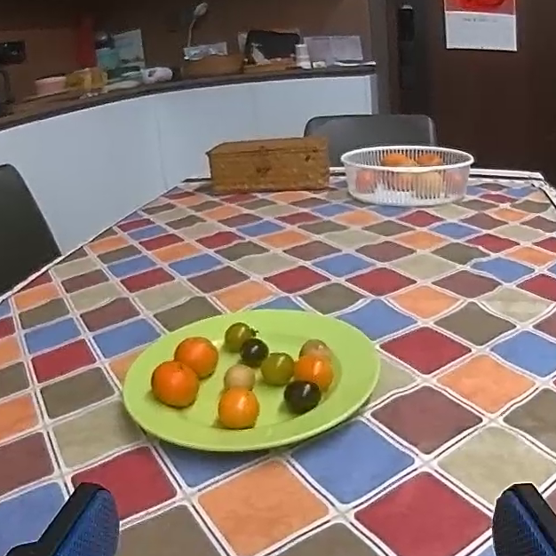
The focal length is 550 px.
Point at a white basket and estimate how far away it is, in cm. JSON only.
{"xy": [442, 180], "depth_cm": 95.6}
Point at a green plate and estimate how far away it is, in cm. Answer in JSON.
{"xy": [191, 425], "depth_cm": 41.3}
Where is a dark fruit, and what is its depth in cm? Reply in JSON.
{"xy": [299, 397], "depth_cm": 42.3}
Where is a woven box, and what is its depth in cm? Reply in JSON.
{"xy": [255, 164], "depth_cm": 112.5}
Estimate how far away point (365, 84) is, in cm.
197.0
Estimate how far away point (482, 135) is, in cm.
238.2
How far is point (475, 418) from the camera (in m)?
0.42
